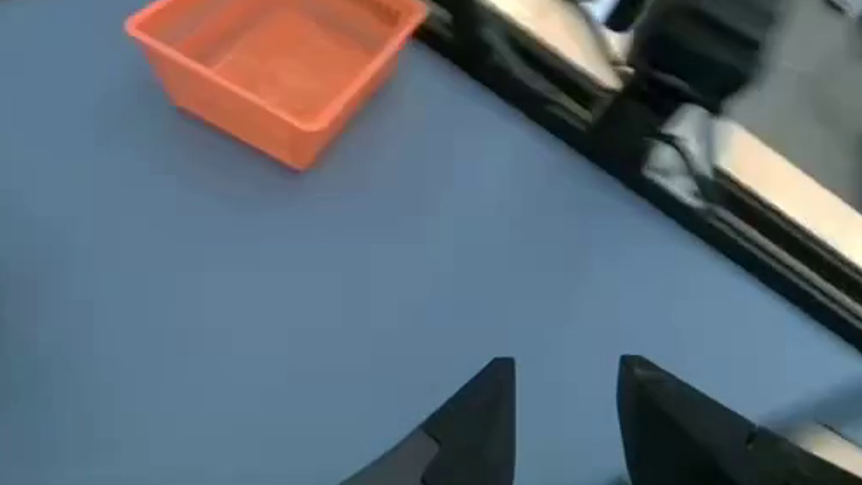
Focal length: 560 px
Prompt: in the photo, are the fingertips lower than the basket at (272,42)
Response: yes

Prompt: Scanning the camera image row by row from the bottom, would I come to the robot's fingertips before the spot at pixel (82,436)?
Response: no

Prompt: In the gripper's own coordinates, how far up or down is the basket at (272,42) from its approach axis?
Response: 7.7 cm up

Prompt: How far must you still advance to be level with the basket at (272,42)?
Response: about 34.2 cm

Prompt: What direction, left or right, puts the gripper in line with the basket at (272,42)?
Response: left

